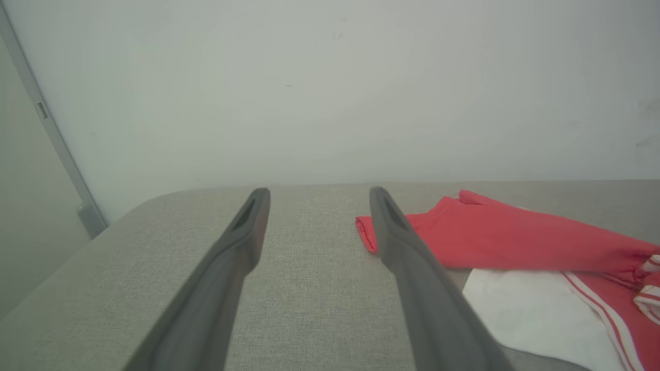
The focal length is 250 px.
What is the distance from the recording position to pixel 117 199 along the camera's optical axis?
71.7 centimetres

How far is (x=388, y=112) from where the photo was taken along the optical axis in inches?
22.52

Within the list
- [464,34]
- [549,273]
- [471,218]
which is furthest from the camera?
[464,34]

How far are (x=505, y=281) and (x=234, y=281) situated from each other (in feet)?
0.919

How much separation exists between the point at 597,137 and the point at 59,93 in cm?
130.6

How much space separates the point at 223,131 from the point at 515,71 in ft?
2.194

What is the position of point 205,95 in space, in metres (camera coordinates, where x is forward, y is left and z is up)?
(0.571, 0.280, 0.187)

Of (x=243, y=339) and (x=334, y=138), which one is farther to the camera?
(x=334, y=138)

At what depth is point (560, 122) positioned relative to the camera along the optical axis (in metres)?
0.566

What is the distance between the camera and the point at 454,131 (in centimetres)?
58.6

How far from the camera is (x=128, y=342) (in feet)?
0.711

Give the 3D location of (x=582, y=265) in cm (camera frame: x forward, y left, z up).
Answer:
(23.8, -25.3, -8.8)

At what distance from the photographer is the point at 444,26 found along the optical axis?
495 millimetres

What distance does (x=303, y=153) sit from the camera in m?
0.625

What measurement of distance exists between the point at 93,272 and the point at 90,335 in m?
0.109

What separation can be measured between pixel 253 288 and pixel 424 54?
53.0 cm

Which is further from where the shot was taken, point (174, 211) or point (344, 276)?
point (174, 211)

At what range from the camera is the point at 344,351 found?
0.204m

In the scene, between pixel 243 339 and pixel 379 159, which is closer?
pixel 243 339

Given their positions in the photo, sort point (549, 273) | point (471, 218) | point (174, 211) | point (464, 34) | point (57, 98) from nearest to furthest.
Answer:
point (549, 273)
point (471, 218)
point (174, 211)
point (464, 34)
point (57, 98)

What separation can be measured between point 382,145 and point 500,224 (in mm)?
345

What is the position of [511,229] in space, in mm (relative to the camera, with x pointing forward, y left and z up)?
(286, -211, -60)

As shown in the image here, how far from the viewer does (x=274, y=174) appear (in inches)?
25.78
